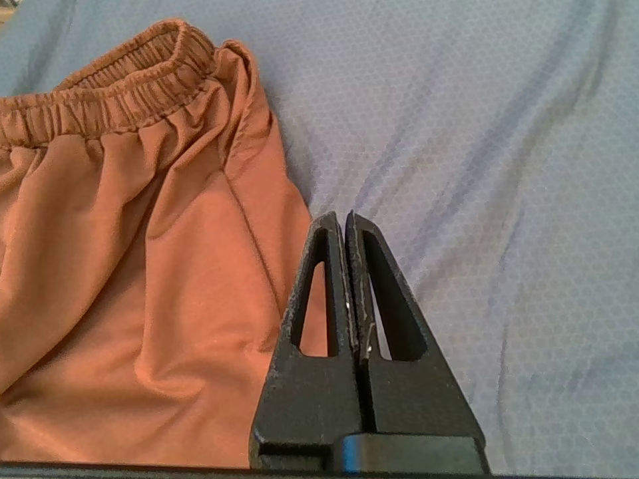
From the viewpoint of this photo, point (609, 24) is 31.7 cm away.
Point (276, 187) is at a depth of 32.0 cm.
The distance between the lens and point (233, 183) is 32.8 cm.
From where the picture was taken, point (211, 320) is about 30.5 cm away.
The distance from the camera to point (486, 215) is 30.0 cm.
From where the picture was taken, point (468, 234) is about 29.9 cm away.
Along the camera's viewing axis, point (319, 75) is 36.8 cm out.
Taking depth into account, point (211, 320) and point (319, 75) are 22.4 cm apart.
